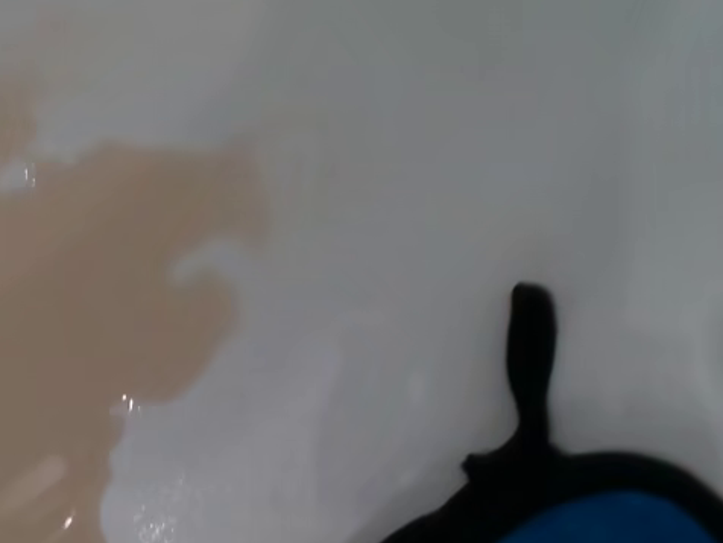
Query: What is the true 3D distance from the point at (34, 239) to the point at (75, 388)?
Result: 4.1 cm
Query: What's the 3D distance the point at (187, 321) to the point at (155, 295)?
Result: 1.1 cm
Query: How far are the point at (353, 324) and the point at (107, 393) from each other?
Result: 6.5 cm
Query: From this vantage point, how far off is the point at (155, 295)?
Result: 23.7 cm
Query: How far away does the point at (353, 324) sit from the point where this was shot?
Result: 23.3 cm
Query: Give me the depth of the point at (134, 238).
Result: 24.1 cm
